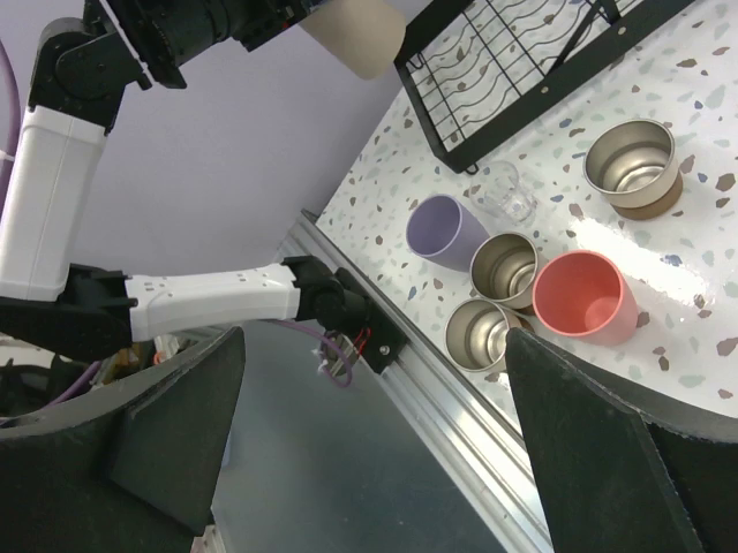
Is this statement true or false: the lavender cup at (434, 235) is not to the right of the red-pink cup at (582, 296)?
1) false
2) true
2
If the lavender cup at (434, 235) were stacked directly on top of the red-pink cup at (582, 296), which way would the lavender cup at (434, 235) have to shift sideways in the image: left or right?
1) right
2) left
1
